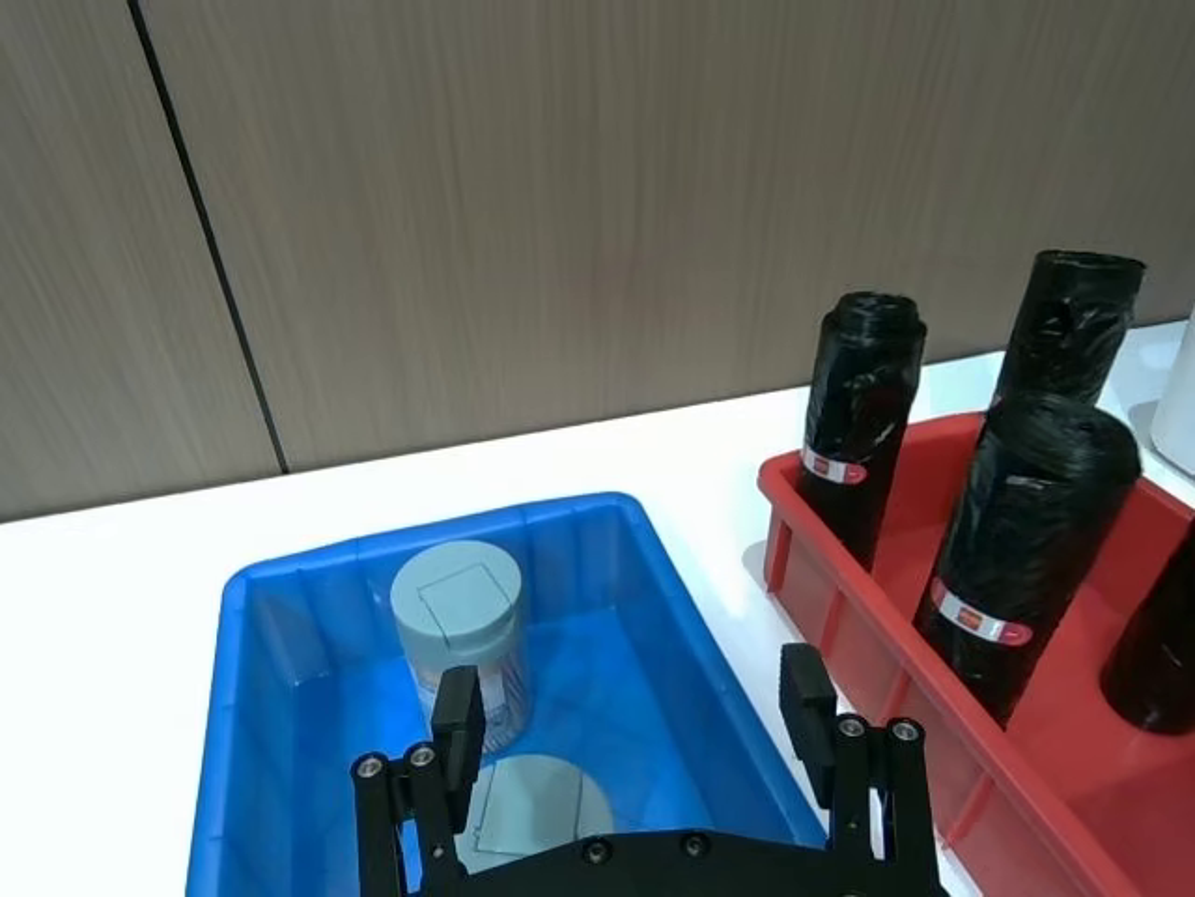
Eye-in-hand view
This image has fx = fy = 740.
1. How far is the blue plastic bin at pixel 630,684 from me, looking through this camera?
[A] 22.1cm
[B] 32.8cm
B
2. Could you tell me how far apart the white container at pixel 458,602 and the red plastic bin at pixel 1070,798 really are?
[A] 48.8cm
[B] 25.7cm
B
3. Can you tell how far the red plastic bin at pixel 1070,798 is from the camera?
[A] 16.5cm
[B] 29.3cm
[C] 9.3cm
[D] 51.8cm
B
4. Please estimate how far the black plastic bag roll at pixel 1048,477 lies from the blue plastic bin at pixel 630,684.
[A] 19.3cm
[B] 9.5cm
A
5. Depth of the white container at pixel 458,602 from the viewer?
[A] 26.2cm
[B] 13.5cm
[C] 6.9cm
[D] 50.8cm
A
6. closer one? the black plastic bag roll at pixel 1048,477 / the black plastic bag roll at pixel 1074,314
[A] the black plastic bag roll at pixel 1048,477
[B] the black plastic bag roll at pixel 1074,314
A
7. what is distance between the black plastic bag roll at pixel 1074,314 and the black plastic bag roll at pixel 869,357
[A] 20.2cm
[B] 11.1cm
B
